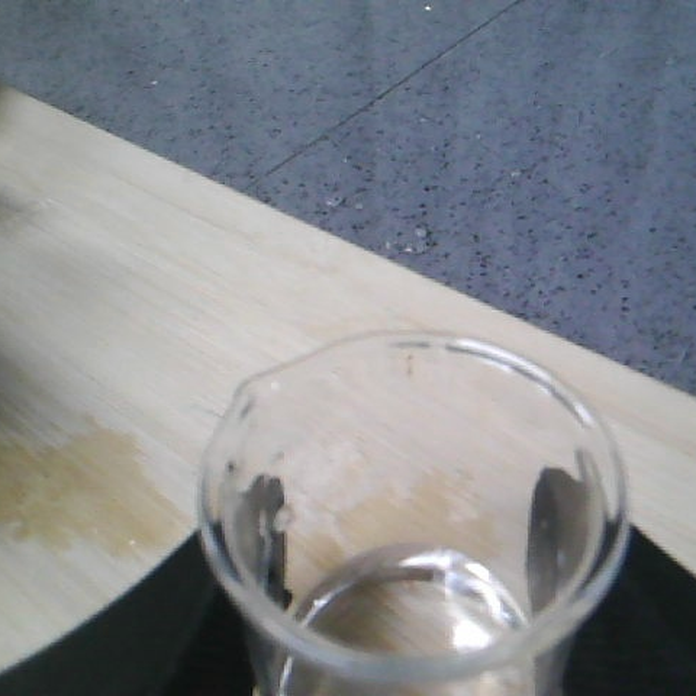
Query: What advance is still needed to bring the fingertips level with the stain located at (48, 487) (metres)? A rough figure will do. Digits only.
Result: 0.04
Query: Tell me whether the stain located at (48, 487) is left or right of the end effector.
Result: left
